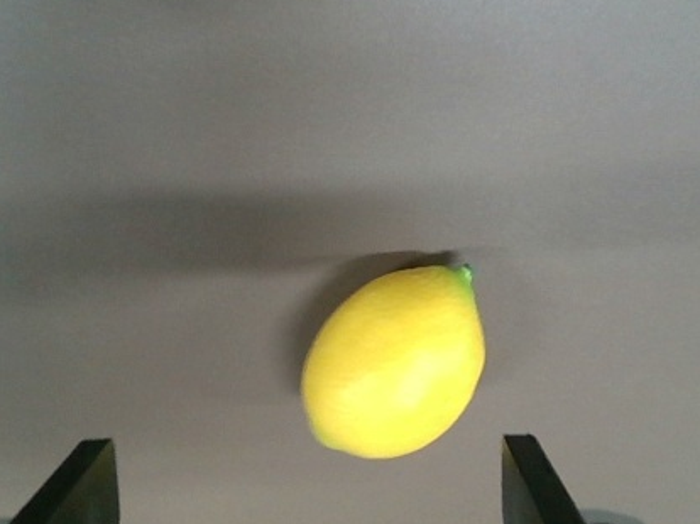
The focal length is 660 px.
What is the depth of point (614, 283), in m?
0.268
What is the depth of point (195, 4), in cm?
22.1
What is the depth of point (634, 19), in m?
0.227
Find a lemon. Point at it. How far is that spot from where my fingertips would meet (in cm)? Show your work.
Where the fingertips would meet: pixel (311, 445), depth ≈ 16.4 cm
Lemon: pixel (396, 357), depth ≈ 21.8 cm
Forward = object depth - fingertip depth = 21.8 - 16.4 = 5.4 cm
Right of the fingertips ≈ 2.5 cm
Down from the fingertips ≈ -1.0 cm
Straight-line distance = sqrt(forward^2 + right^2 + down^2) = sqrt(5.4^2 + 2.5^2 + (-1.0)^2) = 6.0 cm
